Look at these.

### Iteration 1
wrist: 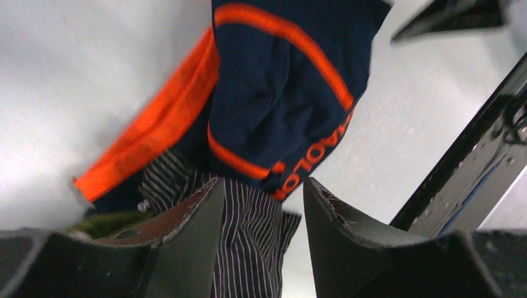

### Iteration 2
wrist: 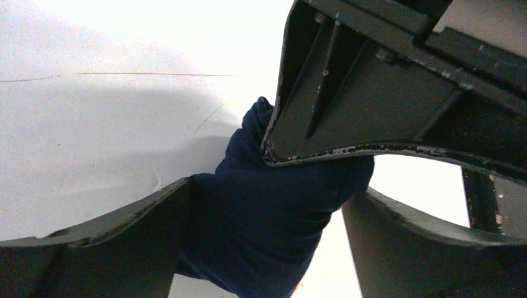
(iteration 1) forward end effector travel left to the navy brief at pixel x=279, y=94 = 9.1 centimetres
